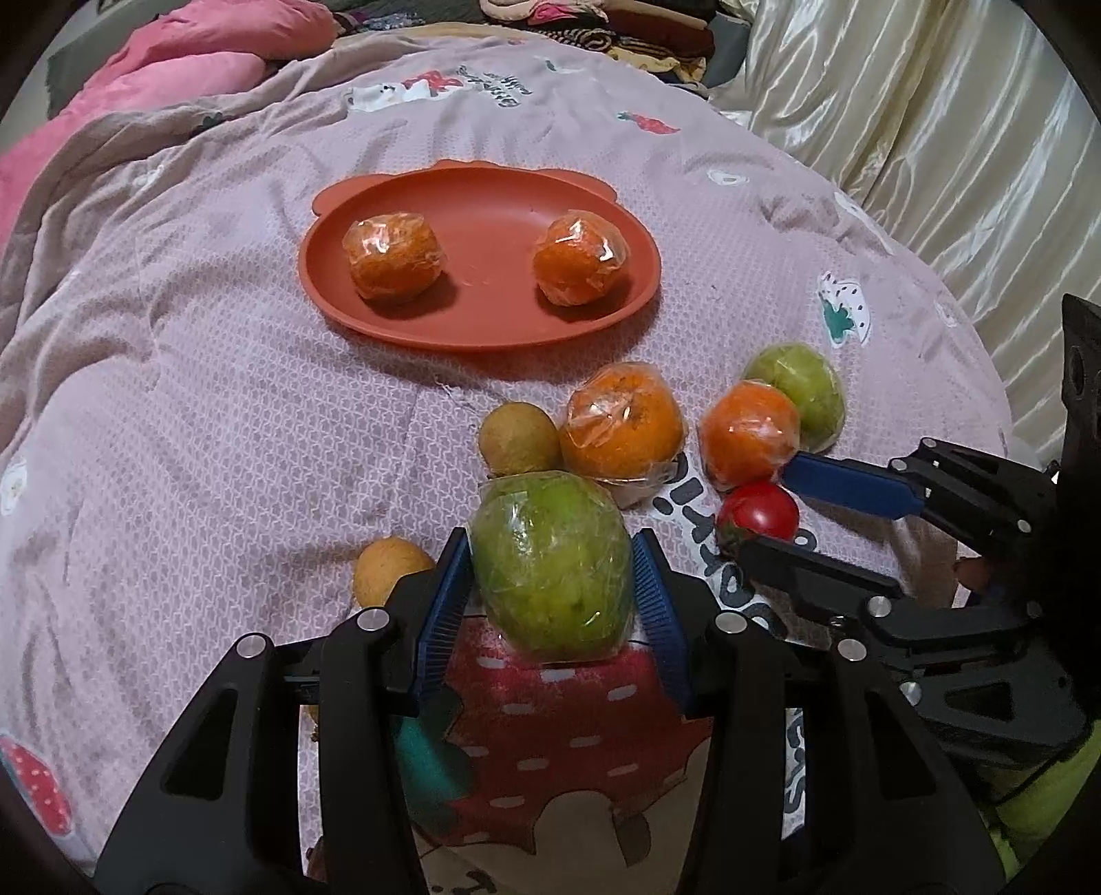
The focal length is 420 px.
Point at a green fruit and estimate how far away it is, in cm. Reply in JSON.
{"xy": [548, 535], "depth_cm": 9.8}
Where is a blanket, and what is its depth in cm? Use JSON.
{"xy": [204, 451], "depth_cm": 11.0}
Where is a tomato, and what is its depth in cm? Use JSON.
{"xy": [758, 508], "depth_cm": 13.2}
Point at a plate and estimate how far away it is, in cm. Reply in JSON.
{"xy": [487, 213], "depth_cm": 19.5}
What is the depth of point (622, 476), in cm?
12.7
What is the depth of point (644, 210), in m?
0.223
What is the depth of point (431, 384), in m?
0.143
